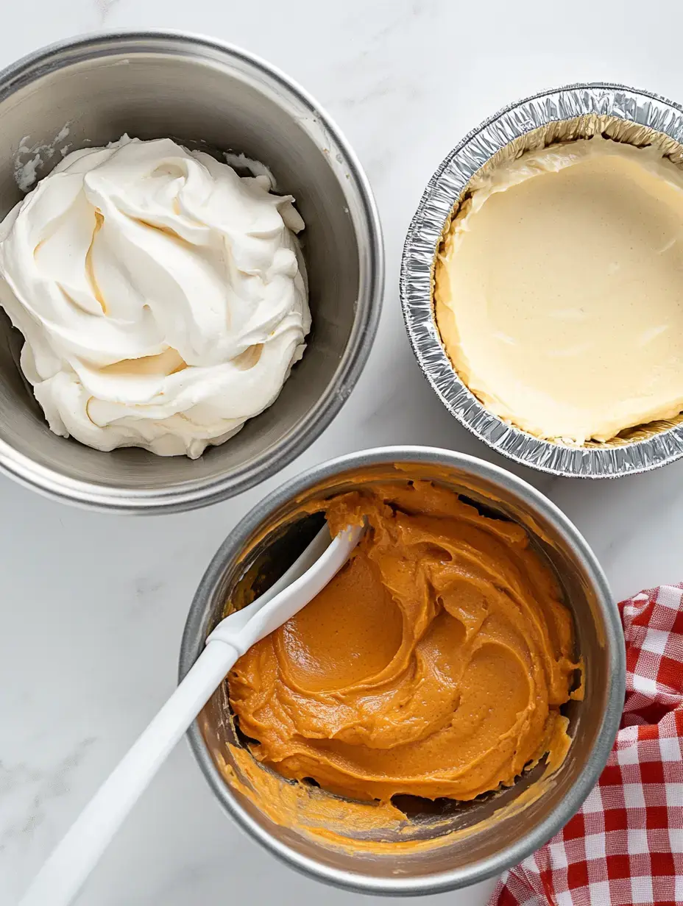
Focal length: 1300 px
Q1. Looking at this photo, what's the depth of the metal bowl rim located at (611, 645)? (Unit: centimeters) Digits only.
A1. 65.8

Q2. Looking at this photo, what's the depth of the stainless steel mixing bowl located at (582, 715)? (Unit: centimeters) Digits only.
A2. 69.0

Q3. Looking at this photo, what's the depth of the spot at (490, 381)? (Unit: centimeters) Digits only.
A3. 73.3

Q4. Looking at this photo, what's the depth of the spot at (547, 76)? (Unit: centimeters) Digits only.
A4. 78.3

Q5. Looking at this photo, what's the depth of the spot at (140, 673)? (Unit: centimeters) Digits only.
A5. 79.5

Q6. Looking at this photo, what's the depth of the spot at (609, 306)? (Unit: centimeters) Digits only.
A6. 74.7

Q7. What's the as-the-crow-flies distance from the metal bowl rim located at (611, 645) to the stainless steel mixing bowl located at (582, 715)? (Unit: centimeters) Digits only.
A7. 5.3

